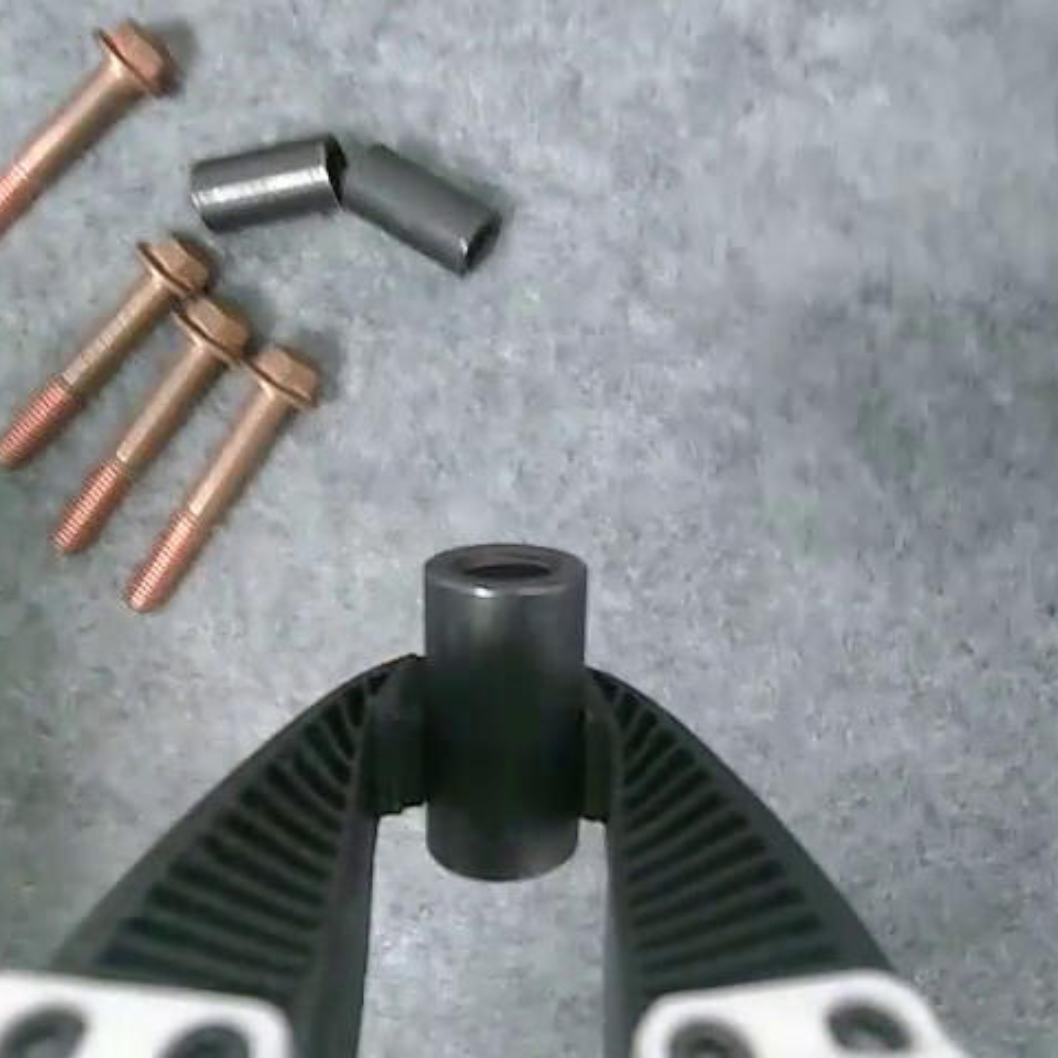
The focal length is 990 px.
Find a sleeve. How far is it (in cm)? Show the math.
Pixel: (501, 664)
Edges: (505, 545), (505, 880)
Size in the image = 880 - 545 = 335 px
Physical size ≈ 4.1 cm
Distance = focal length · physical size / size in the image = 990 · 4.1 / 335 = 12.1 cm
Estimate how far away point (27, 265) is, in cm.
25.7
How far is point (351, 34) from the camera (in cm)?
24.6
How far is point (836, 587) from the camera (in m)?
0.228
